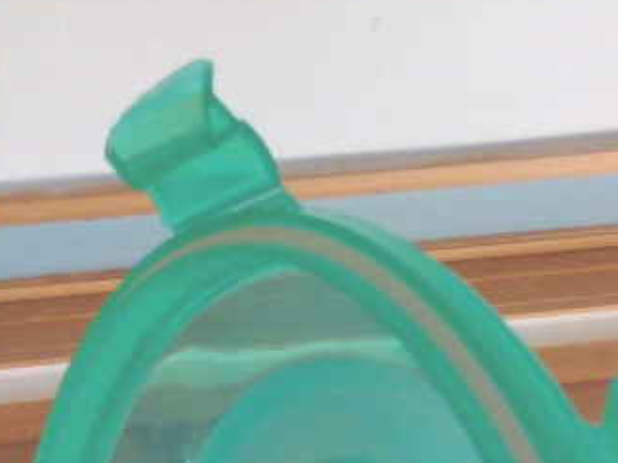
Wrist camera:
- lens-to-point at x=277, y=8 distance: 69.4 cm.
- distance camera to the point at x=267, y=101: 81.1 cm.
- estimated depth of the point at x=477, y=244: 158.2 cm.
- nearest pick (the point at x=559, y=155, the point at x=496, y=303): The point at x=559, y=155.
